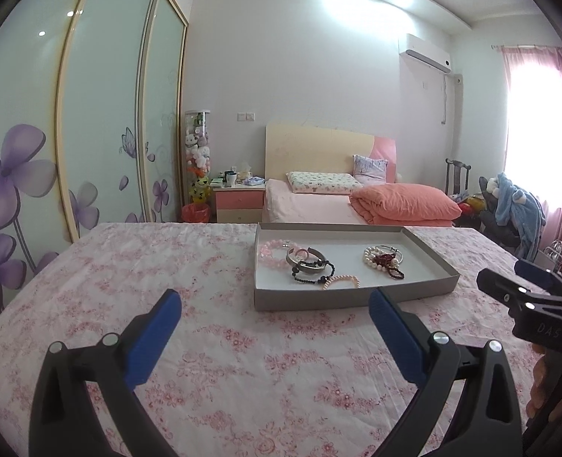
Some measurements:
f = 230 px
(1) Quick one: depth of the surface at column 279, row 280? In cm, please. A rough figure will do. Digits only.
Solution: 33
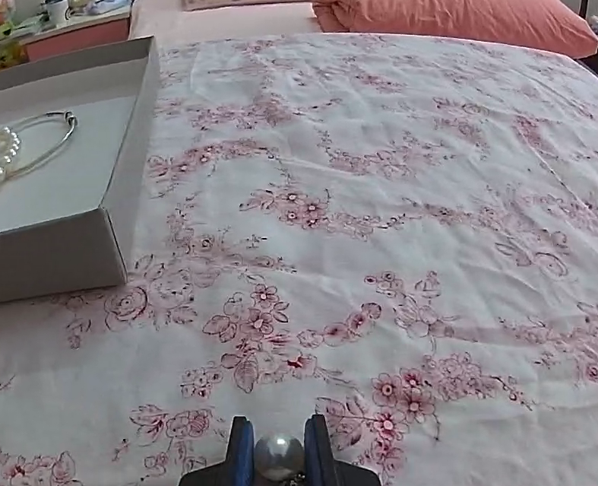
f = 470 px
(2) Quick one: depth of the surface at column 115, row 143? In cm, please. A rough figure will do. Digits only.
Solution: 24
